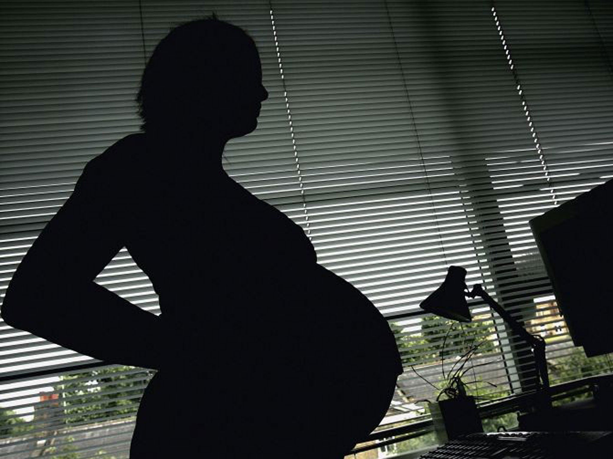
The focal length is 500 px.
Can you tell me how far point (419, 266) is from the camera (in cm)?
201

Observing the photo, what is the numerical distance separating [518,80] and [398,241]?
107cm

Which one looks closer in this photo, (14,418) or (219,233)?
(219,233)

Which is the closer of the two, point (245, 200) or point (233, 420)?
point (233, 420)

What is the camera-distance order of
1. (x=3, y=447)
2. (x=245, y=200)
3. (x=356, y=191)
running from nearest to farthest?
(x=245, y=200) < (x=3, y=447) < (x=356, y=191)

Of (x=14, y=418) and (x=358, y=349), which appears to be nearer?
(x=358, y=349)

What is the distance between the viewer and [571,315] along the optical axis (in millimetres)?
1476

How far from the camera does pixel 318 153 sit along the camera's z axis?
82.7 inches

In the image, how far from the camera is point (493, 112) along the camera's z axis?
7.57 feet

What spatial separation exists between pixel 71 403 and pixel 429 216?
1.52m

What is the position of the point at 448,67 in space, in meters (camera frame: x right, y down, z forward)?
(0.67, -0.77, 2.35)

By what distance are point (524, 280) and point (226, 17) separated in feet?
5.64

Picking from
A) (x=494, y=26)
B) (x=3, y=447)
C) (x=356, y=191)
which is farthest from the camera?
(x=494, y=26)

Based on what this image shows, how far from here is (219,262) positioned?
68 centimetres

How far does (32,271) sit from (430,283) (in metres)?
1.65

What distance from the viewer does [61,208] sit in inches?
24.6

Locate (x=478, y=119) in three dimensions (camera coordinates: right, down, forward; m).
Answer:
(0.79, -0.50, 2.28)

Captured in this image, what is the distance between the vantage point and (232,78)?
2.68 ft

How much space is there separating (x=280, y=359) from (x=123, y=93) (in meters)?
1.69

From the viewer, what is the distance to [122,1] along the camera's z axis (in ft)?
7.04

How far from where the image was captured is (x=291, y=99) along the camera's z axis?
2143mm

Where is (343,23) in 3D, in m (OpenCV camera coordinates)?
(0.17, -0.97, 2.33)

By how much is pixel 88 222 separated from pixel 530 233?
198 centimetres
